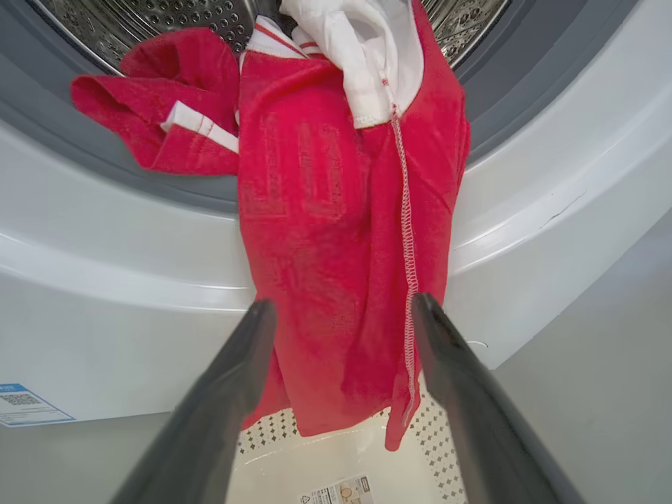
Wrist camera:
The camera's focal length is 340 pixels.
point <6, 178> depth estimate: 0.154 m.
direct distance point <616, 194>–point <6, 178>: 0.332 m.
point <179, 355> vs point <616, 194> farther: Point <179, 355>.
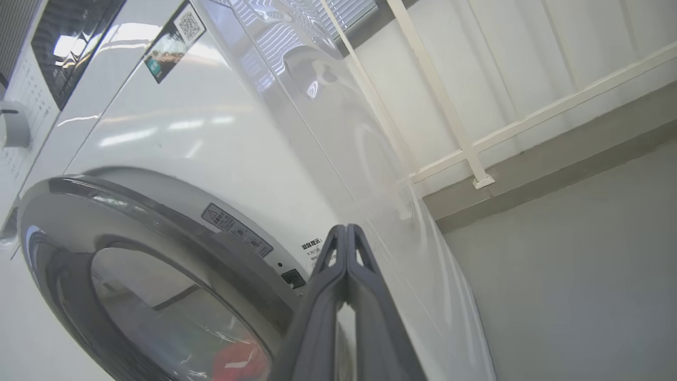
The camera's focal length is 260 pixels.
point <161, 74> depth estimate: 0.200 m.
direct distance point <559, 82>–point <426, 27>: 0.430 m.
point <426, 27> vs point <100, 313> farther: Point <426, 27>.
